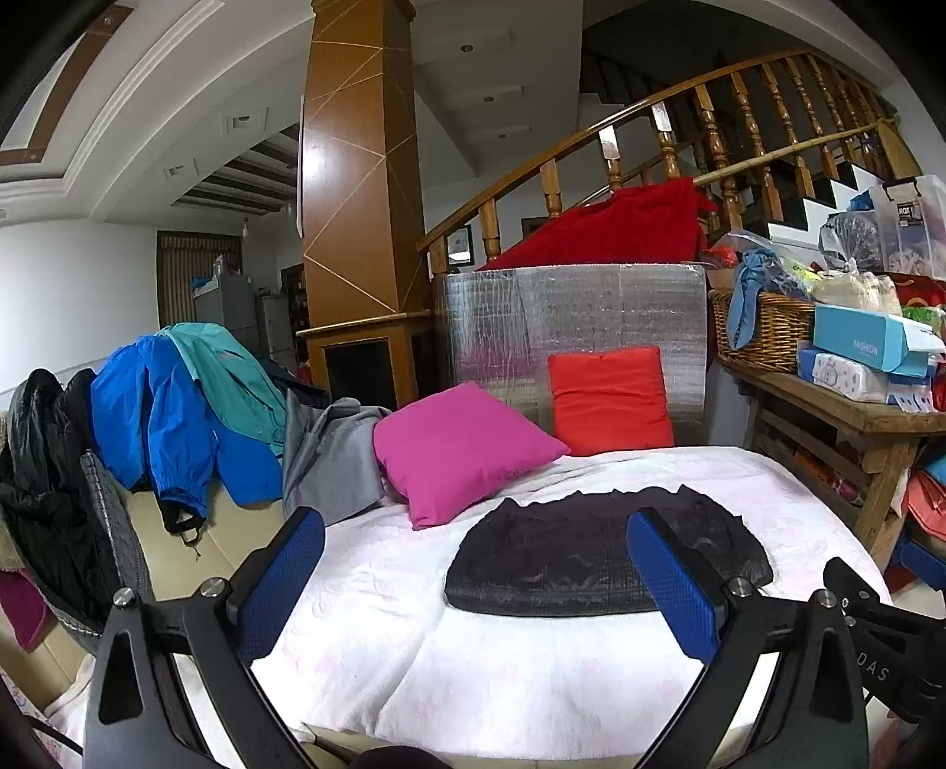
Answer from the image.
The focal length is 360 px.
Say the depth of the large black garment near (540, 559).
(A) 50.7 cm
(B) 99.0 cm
A
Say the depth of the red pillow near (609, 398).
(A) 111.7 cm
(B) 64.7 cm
A
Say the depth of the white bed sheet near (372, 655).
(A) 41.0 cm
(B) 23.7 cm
A
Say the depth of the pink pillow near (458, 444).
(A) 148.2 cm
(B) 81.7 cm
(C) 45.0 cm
B
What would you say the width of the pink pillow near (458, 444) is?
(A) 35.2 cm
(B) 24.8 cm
A
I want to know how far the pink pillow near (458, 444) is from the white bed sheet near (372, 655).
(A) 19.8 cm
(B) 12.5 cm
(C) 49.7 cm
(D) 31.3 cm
C
